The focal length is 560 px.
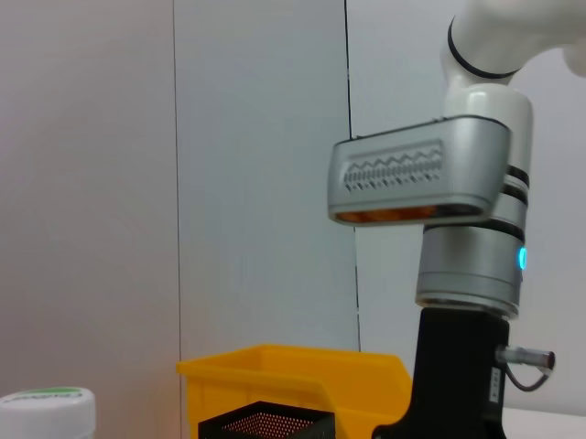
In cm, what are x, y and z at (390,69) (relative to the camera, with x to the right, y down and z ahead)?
(17.9, -26.3, 96.8)

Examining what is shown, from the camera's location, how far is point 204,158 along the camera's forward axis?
0.721 metres

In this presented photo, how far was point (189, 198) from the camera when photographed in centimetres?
69.5

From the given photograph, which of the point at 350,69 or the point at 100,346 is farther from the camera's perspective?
the point at 350,69

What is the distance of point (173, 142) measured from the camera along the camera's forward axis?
0.681 meters

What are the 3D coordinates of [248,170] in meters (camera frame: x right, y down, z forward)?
(-0.054, -0.073, 0.786)

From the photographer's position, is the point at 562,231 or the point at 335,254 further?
the point at 335,254

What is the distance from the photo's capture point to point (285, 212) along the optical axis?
84.4 centimetres

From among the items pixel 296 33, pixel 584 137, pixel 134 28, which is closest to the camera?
pixel 134 28

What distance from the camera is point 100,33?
0.611m

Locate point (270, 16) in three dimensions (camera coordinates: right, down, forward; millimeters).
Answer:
(-25, -315, 856)

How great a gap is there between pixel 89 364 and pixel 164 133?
0.276 metres

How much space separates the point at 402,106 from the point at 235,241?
0.400 meters

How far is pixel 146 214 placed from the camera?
0.639m

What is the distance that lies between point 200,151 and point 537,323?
1.777 feet

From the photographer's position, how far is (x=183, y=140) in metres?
0.695

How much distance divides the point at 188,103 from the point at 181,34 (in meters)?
0.088

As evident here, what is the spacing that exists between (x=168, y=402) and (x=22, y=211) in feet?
0.892

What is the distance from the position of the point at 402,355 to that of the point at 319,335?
0.507ft

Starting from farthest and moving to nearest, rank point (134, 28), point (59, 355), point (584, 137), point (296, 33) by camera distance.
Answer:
point (296, 33) > point (584, 137) > point (134, 28) > point (59, 355)

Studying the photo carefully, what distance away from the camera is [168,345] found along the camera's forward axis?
25.50 inches

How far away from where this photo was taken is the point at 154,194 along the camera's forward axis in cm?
65.1

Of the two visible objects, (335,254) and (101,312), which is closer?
(101,312)
